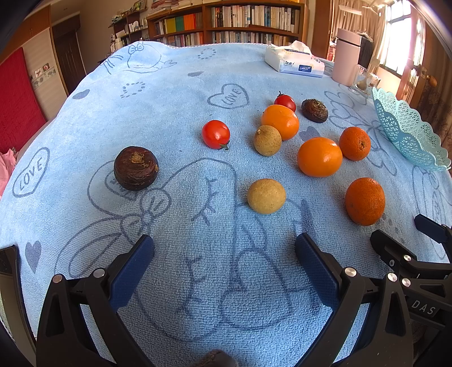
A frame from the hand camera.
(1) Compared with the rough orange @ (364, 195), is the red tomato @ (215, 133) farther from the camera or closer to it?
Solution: Farther.
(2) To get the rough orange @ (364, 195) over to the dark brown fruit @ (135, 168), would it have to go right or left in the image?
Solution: Left.
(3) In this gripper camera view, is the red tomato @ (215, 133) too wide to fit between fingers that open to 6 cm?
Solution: No.
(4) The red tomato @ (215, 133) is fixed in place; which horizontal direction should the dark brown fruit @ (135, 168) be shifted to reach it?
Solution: Right.
